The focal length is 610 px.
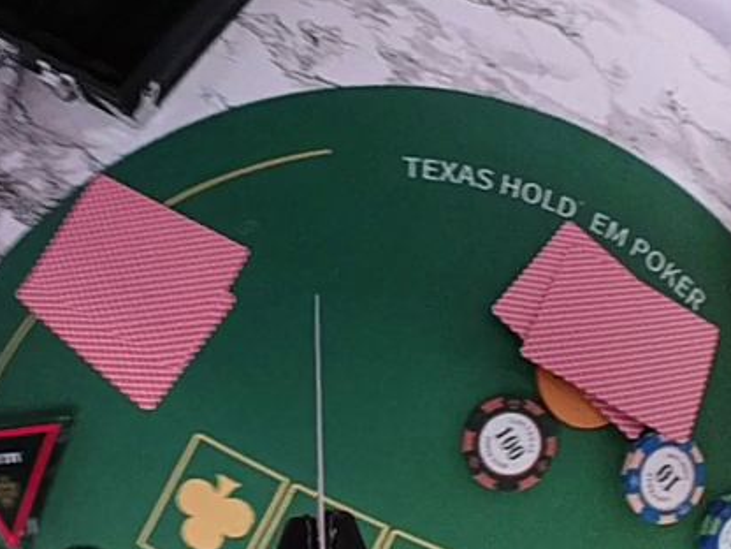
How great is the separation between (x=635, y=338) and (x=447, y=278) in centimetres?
9.2

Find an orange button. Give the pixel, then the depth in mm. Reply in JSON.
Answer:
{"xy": [570, 402], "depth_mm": 251}

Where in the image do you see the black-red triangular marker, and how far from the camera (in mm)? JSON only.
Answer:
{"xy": [6, 474], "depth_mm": 220}

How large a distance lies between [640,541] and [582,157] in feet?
0.61

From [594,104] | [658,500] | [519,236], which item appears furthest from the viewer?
[594,104]

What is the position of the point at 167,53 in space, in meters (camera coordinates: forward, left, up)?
(0.271, 0.096, 0.107)

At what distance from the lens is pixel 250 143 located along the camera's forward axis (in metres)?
0.28

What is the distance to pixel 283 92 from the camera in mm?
297

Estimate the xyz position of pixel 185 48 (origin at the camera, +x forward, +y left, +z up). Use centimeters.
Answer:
(28.2, 9.0, 11.4)

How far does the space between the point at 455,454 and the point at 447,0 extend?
24.4cm

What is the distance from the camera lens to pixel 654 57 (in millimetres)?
320

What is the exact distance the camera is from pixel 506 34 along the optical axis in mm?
317

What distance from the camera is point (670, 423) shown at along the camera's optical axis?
0.789 feet

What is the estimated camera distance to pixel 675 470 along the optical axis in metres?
0.23

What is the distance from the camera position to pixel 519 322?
259mm

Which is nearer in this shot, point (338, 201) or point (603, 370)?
point (603, 370)

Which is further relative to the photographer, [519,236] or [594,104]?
[594,104]

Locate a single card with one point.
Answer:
(318, 416)

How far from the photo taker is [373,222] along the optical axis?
275 mm

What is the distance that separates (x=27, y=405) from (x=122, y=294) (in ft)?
0.23
